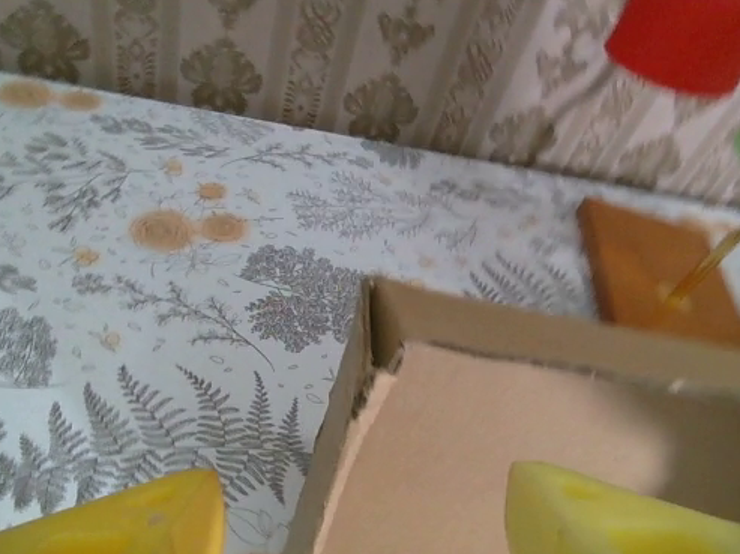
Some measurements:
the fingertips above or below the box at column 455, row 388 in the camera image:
below
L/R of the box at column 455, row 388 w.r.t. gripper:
right
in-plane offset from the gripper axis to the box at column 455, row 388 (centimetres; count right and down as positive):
3.4, 5.7
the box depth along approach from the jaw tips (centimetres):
10.5
